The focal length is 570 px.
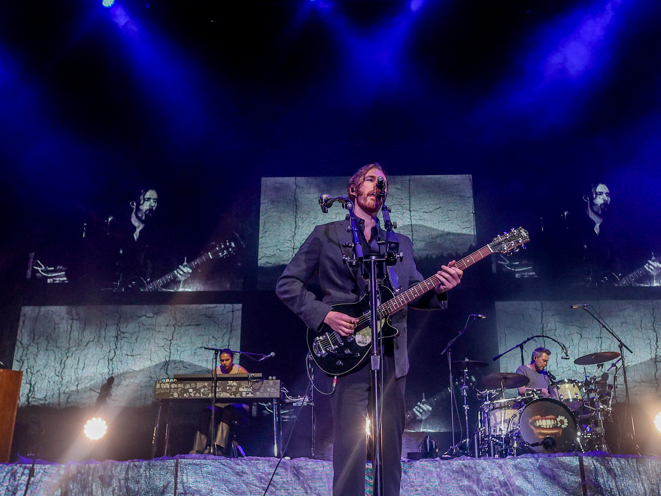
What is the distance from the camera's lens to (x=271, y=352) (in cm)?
935

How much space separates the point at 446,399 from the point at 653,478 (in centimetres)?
479

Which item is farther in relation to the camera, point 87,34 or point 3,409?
point 87,34

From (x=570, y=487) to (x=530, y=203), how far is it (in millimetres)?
6910

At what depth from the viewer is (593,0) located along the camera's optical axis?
8.47 meters

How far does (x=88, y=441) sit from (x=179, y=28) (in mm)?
6616

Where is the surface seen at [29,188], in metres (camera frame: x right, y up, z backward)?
(-5.15, 0.99, -10.50)

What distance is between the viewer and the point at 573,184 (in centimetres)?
1025

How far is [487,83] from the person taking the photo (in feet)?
31.9

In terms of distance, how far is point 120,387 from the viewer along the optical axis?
31.7 feet

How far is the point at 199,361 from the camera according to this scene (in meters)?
9.71

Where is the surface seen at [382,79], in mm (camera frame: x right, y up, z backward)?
(923, 2825, -9881)

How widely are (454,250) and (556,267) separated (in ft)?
5.94

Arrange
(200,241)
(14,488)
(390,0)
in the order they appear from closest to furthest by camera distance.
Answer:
(14,488) < (390,0) < (200,241)

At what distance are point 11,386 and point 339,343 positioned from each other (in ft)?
17.4

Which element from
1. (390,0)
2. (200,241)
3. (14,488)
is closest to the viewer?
(14,488)

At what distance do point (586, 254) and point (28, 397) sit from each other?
31.9ft

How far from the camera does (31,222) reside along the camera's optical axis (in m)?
10.5

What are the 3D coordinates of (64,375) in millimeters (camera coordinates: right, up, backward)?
(-4367, -2142, -9749)

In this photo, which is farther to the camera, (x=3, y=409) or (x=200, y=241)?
(x=200, y=241)

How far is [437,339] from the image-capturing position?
9231 mm

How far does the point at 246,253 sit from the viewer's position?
407 inches
